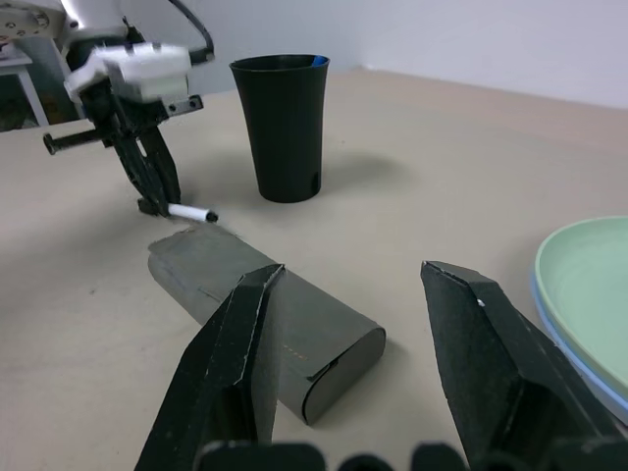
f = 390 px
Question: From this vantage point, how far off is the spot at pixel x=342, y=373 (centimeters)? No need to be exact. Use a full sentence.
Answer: The spot at pixel x=342, y=373 sits 16 cm from the camera.

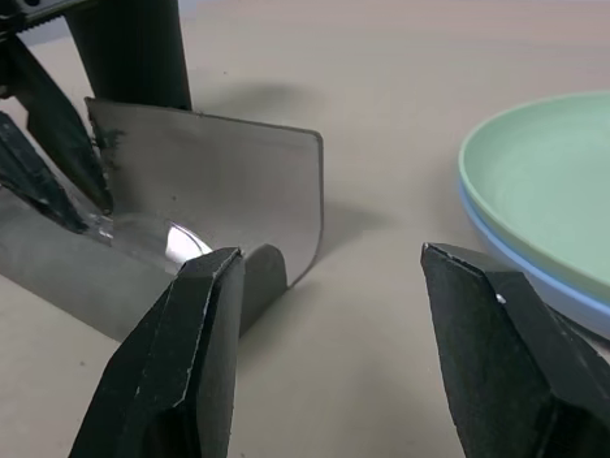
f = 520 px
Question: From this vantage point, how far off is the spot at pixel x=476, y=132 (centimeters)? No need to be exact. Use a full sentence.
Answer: The spot at pixel x=476, y=132 sits 22 cm from the camera.

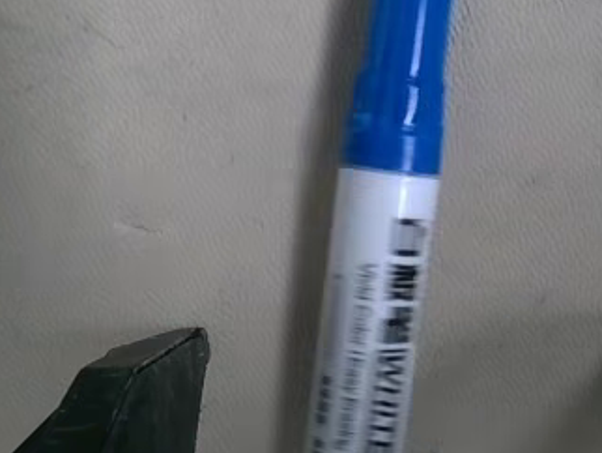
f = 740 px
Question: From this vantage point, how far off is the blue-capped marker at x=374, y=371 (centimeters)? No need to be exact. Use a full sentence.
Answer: The blue-capped marker at x=374, y=371 sits 10 cm from the camera.

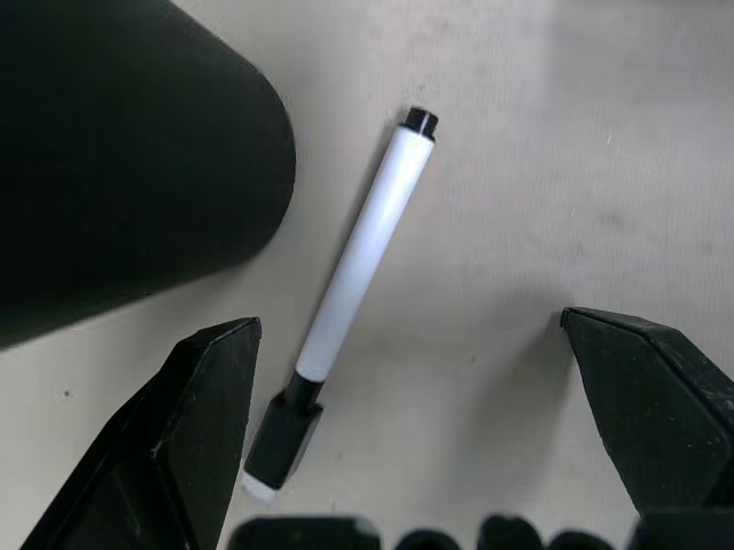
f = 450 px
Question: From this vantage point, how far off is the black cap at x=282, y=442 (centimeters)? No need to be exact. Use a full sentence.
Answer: The black cap at x=282, y=442 sits 12 cm from the camera.

